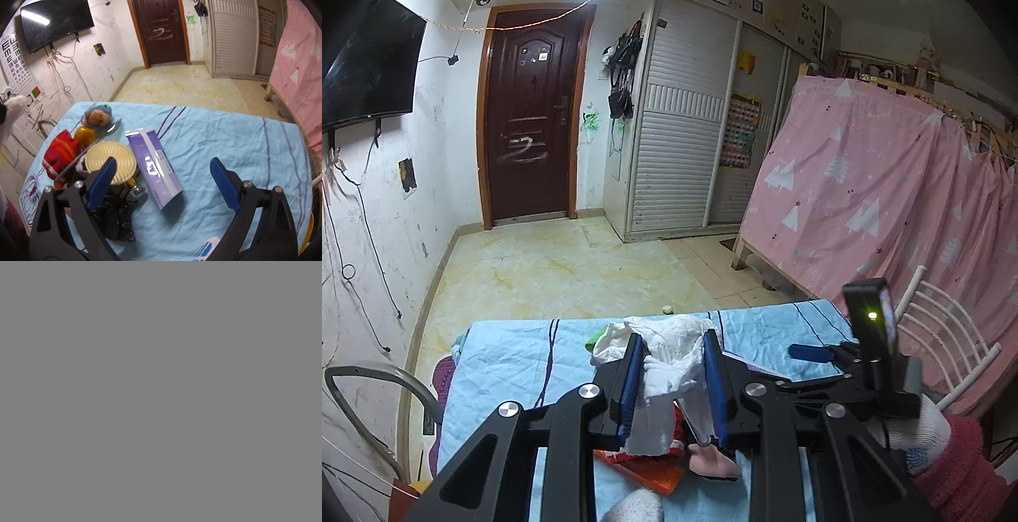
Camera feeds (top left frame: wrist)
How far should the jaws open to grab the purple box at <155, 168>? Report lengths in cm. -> 3.2cm
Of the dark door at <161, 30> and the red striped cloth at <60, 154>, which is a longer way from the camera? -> the dark door
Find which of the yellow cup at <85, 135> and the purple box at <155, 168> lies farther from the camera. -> the yellow cup
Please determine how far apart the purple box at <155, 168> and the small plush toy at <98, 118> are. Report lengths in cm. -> 13.7cm
